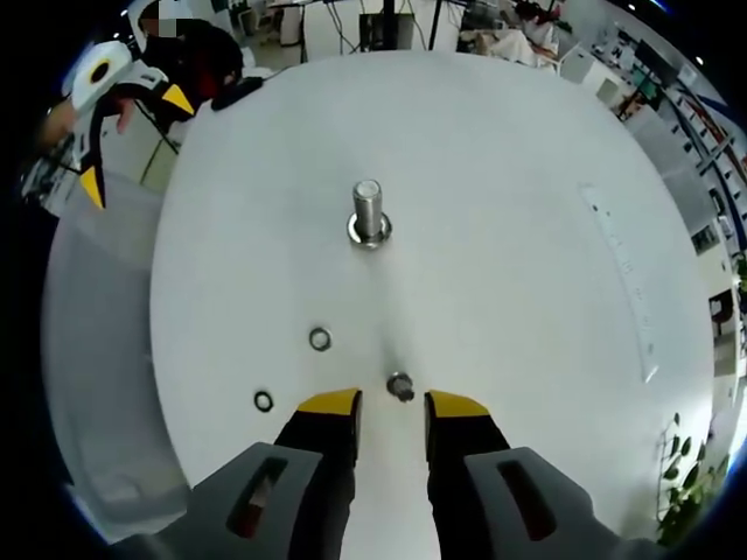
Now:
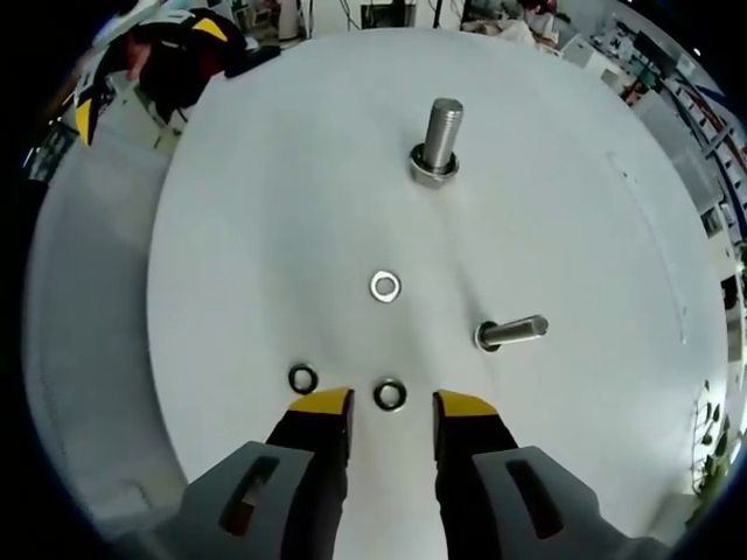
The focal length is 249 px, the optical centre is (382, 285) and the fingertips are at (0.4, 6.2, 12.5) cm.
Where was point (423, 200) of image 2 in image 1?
[360, 262]
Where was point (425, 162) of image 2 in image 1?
[360, 232]
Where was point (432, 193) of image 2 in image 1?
[368, 255]
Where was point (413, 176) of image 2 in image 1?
[352, 242]
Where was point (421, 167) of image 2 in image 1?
[357, 236]
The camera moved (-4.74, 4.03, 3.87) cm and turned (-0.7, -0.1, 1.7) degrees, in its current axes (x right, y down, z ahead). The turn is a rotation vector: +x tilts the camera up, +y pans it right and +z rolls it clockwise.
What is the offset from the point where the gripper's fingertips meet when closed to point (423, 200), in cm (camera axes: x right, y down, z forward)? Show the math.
Same point in image 1: (360, 262)
Lens distortion: small
With the camera's turn undone = (360, 262) rotated by (0.7, 0.1, -1.7) degrees = (360, 260)
Disparity in x = 360 − 423 = -63 px
Pixels from centre = 360 − 382 = -22 px
Depth = (focal length × move right − pixels from centre × move ahead) / disparity = (249 × (-4.74) − (-22) × 3.87) / (-63) = (-1180.26 − (-85.14)) / (-63) = -1095.12 / (-63) = 17.4 cm
Right of the camera ≈ 3.0 cm
Down from the camera ≈ -6.3 cm
From the fingertips = (right, down, depth) − fingertips = (3.0, -6.3, 17.4) − (0.4, 6.2, 12.5) = (2.6, -12.5, 4.9) cm
Between the fingers? no
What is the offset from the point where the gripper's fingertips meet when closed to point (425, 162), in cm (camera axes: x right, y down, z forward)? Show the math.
Same point in image 1: (360, 232)
Lens distortion: too large to triangulate
Depth by eye ≈ 15.6 cm
Right of the camera ≈ 3.0 cm
Down from the camera ≈ -8.5 cm
From the fingertips = (right, down, depth) − fingertips = (3.0, -8.5, 15.6) − (0.4, 6.2, 12.5) = (2.6, -14.7, 3.1) cm
Between the fingers? no
